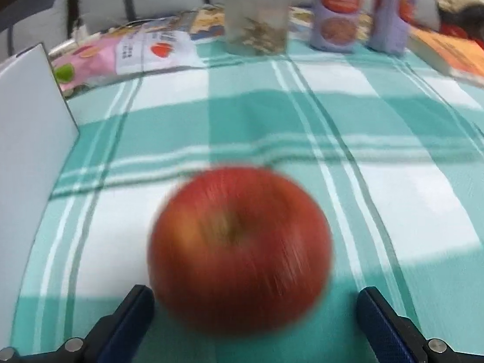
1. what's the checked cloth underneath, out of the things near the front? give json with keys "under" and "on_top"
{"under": "green and white checked cloth", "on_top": "red apple"}
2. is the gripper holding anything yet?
no, nothing yet
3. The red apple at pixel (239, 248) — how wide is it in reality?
Around 6.0 centimetres.
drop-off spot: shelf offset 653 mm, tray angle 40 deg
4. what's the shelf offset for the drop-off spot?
653 mm
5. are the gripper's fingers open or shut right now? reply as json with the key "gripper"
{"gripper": "open"}
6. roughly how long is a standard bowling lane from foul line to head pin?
about 60 feet (18 m)
